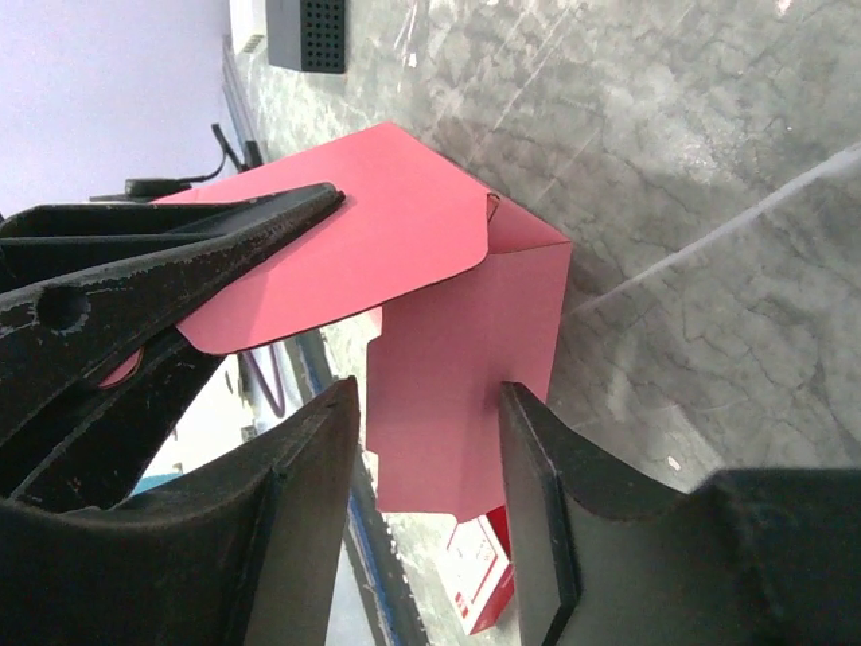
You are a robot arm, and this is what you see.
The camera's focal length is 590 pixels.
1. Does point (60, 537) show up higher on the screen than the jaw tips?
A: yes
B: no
B
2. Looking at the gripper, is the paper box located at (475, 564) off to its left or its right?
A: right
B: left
A
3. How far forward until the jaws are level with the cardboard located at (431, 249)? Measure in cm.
1.4 cm
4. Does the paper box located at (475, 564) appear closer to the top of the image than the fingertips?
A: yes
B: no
B
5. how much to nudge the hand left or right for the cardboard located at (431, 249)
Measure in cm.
0.1 cm right
